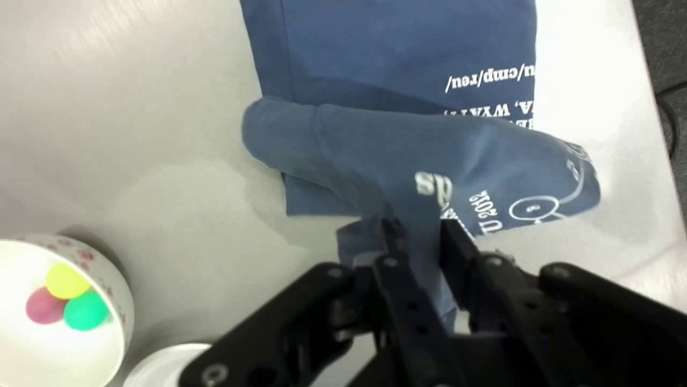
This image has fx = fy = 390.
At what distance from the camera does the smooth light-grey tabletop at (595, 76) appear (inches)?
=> Roughly 13.3 in from the viewpoint.
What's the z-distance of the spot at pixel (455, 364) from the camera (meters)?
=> The camera is 0.076 m from the spot at pixel (455, 364).
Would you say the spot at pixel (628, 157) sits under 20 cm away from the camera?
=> no
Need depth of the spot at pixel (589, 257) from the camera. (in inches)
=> Looks like 15.4 in.
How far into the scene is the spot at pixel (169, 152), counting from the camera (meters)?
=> Its depth is about 0.382 m.
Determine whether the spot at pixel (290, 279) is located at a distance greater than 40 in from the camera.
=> no
